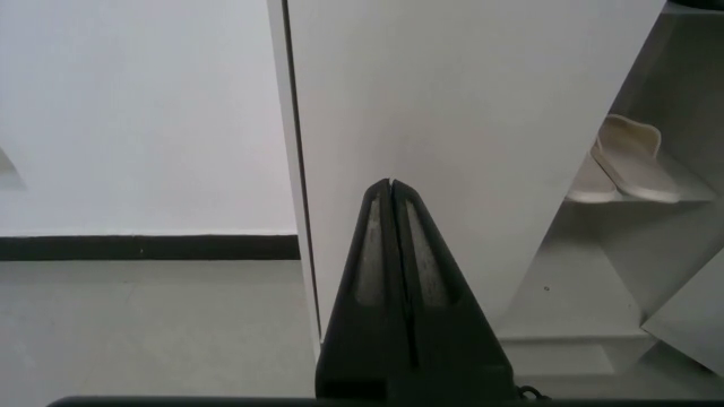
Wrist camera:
Need the closer of the point at (534,357) and the point at (346,46) to the camera.
The point at (346,46) is closest.

Need the closer of the point at (631,123) and the point at (266,294) to the camera.
The point at (631,123) is closest.

Need the closer of the point at (381,141) and the point at (684,266) to the camera.
The point at (381,141) is closest.

Not the pixel distance, the real one: how far is the point at (266,294) from the point at (631,123)?
Roughly 0.601 m.

At what distance from the camera does the point at (497,59) appear?
Roughly 0.235 m.

Distance from the point at (346,46) to the point at (497,59)?
About 0.096 m.

how far is it the point at (381,141) to the point at (684,266)
approx 0.427 m

